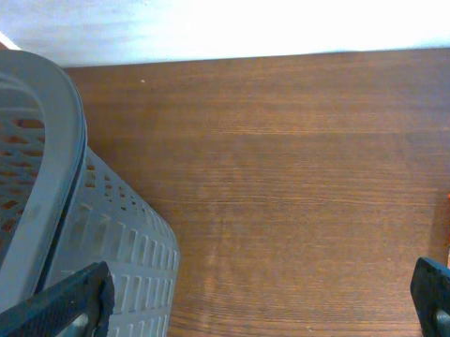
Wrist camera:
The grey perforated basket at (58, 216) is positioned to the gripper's left.
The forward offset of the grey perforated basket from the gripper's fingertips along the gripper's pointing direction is 4.6 cm.
